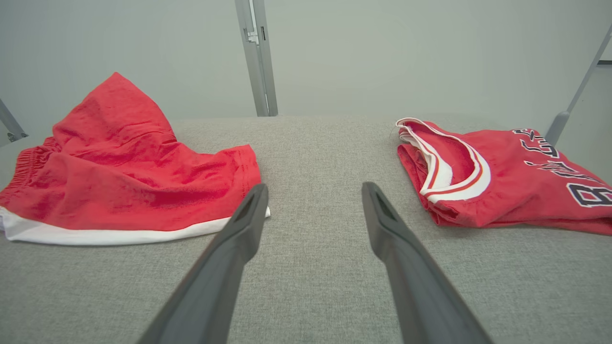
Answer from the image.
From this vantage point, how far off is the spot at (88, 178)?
Approximately 9.6 inches
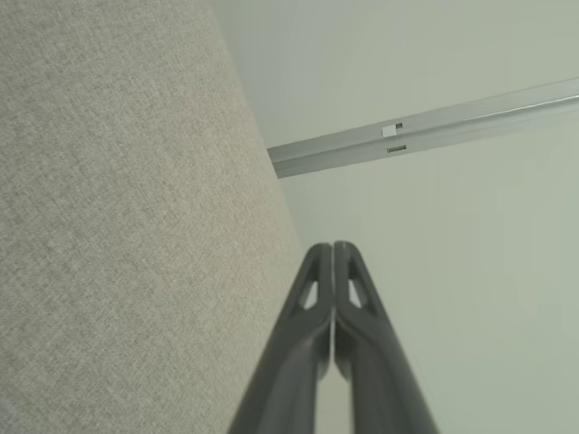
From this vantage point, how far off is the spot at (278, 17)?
Approximately 26.3 inches
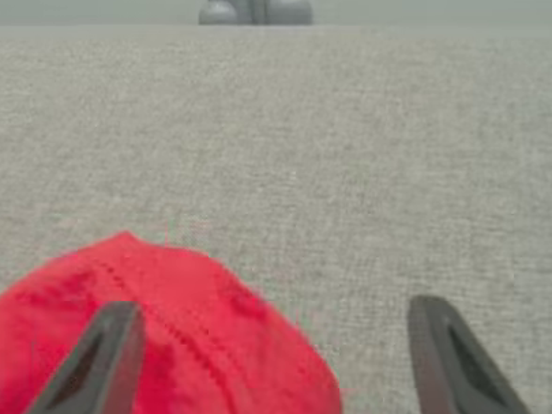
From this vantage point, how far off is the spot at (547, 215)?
Approximately 7.5 inches
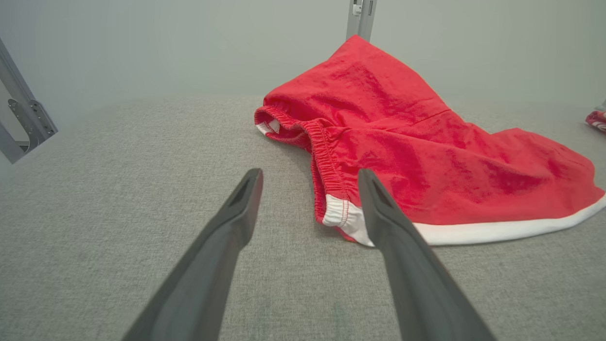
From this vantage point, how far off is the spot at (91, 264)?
Approximately 6.8 inches
